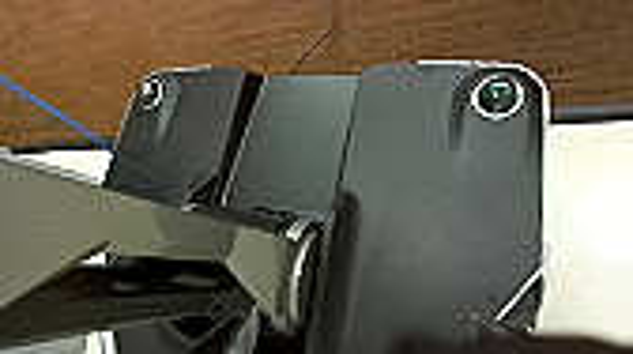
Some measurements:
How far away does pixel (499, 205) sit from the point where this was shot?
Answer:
15.5 in
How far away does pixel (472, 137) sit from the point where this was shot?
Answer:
16.5 in
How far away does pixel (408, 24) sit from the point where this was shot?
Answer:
29.5 in
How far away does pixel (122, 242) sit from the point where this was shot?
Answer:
7.2 in
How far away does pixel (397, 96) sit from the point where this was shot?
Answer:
18.2 in
